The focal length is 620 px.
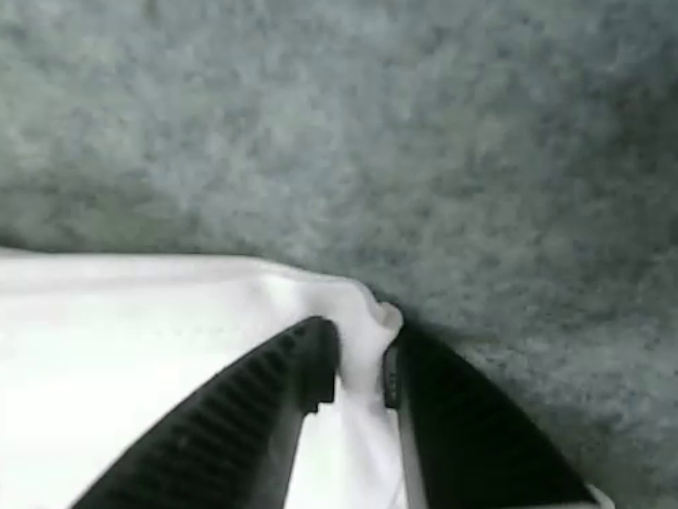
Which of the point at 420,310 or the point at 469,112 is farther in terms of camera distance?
the point at 420,310

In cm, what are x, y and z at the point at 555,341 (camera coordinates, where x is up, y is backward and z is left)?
(-1.8, -12.3, -4.4)

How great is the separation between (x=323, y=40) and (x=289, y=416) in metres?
0.064

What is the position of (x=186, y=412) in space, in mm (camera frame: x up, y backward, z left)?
(-26, -103, 25)

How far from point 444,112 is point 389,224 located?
2.3cm

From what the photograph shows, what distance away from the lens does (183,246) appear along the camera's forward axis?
0.122 m

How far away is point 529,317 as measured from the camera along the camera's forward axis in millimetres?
120

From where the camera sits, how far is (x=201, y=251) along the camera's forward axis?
122mm

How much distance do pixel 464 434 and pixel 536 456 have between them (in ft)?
0.037

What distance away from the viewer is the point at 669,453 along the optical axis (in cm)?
13.8

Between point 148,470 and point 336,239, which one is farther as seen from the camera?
point 336,239

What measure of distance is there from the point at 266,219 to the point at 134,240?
0.028 m

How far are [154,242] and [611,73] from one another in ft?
0.281

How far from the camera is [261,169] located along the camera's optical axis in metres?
0.108

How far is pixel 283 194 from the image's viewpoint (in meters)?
0.111

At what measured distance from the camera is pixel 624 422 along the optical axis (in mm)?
134

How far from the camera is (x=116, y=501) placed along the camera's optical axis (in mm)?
85

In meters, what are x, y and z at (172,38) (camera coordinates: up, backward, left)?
(0.033, -0.097, 0.025)

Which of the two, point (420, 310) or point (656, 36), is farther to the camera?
point (420, 310)

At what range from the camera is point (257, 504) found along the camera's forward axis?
0.091 meters

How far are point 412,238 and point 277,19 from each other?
0.143ft
